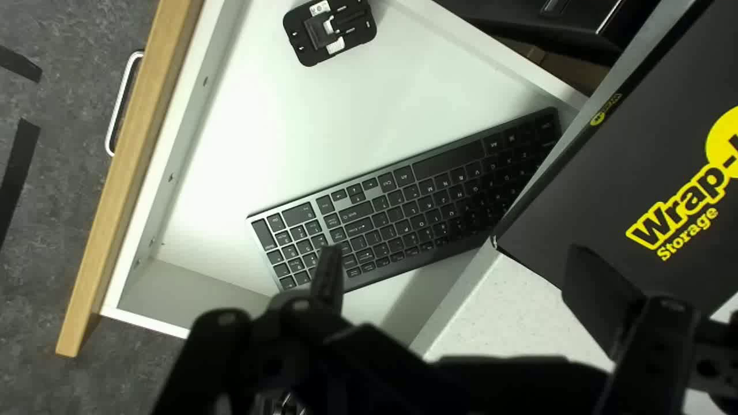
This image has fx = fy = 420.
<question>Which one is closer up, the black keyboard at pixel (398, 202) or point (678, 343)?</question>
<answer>Point (678, 343)</answer>
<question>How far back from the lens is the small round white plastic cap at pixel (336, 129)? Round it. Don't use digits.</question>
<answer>Not found</answer>
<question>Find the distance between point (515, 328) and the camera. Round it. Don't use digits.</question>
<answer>Fifteen inches</answer>
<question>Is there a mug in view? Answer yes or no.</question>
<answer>No</answer>
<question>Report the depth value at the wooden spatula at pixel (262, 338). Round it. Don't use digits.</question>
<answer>No wooden spatula in view</answer>
